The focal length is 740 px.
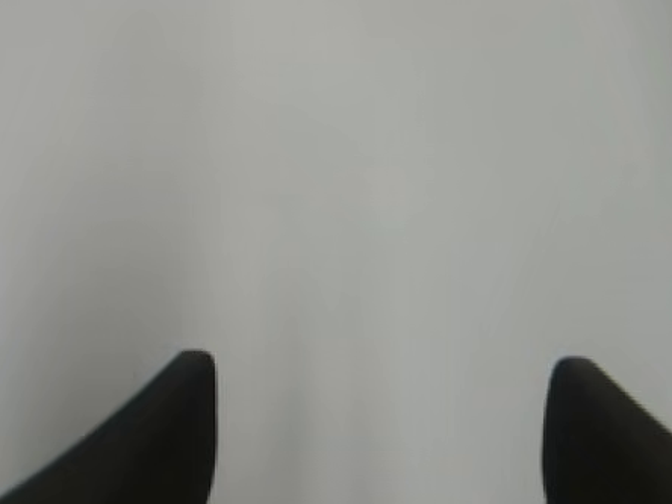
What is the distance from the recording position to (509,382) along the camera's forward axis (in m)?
0.356

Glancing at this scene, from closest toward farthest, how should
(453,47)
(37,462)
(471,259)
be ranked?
(37,462) → (471,259) → (453,47)

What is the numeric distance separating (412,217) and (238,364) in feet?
0.383

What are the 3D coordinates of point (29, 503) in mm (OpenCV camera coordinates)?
(-31, 25, 81)

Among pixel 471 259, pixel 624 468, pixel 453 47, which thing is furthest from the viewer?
pixel 453 47

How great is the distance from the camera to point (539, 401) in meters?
0.353

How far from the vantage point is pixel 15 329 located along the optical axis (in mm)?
353

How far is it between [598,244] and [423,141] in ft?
0.361

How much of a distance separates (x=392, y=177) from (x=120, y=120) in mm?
150

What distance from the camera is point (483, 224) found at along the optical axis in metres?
0.392

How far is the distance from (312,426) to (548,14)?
29.6 centimetres

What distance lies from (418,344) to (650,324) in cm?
11.9

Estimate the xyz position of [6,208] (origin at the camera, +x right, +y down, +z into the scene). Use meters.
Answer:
(-0.161, -0.022, 0.378)

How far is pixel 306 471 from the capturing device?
1.096 feet

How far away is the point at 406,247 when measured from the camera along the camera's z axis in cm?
38.3

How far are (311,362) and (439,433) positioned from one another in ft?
0.220

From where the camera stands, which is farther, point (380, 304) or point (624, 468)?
point (380, 304)

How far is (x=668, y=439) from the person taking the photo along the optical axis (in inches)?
3.68

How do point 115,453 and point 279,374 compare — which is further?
point 279,374

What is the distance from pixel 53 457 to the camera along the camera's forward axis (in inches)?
13.00

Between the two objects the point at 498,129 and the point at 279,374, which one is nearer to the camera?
the point at 279,374

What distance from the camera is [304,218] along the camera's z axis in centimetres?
38.7

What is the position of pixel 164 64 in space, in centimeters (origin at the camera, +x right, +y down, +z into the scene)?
(-9.7, -10.7, 42.2)
